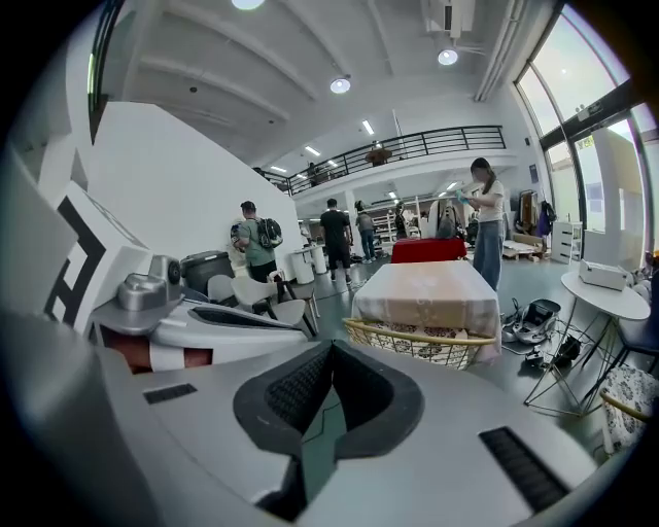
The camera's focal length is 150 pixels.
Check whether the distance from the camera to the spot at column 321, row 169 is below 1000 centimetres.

Yes

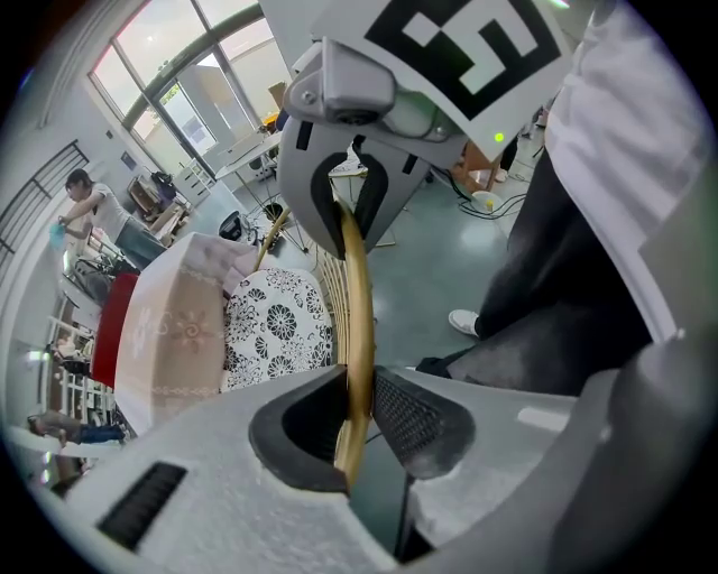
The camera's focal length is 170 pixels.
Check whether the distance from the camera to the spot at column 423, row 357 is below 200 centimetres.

Yes

